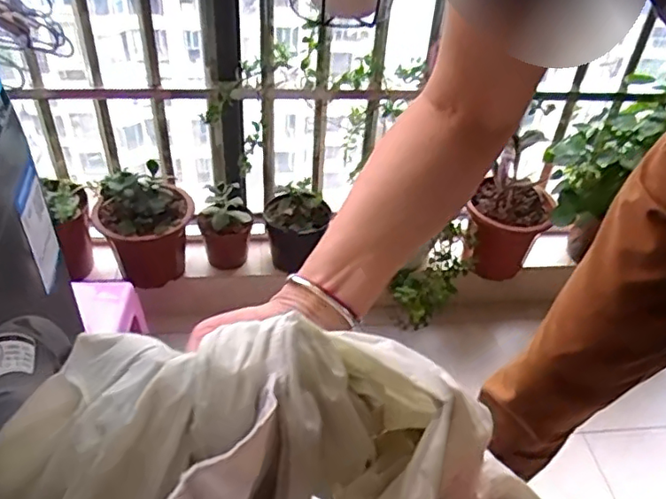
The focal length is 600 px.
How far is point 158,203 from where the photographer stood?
1.129m

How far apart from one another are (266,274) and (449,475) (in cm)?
94.2

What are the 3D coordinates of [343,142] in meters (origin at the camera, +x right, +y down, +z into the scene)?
(0.021, -0.219, 1.224)

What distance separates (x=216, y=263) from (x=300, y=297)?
0.898 meters

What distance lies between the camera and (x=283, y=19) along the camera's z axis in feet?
3.445

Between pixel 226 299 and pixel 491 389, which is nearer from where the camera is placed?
pixel 491 389

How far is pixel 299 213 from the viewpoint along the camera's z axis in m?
1.243

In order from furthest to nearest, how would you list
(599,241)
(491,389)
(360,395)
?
(491,389), (599,241), (360,395)

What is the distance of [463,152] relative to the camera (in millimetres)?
437

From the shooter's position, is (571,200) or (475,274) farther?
(475,274)

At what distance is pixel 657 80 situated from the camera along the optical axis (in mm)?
1164

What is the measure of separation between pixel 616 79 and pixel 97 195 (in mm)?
1050

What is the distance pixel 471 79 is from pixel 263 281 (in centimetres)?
92.7

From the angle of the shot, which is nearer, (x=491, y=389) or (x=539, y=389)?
(x=539, y=389)

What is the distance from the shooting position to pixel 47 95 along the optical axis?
1052 millimetres

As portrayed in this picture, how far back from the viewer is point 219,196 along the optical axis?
3.916ft

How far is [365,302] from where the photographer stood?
436 mm

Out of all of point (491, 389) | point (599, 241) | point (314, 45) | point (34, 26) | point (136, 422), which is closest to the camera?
point (136, 422)

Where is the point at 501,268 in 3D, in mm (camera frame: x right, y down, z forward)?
(363, 41, 1280)

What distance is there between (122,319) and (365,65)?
2.133 ft

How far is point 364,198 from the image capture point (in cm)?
44.5

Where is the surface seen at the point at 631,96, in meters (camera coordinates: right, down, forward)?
(0.620, -0.318, 1.239)

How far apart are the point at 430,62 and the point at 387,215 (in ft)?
2.675
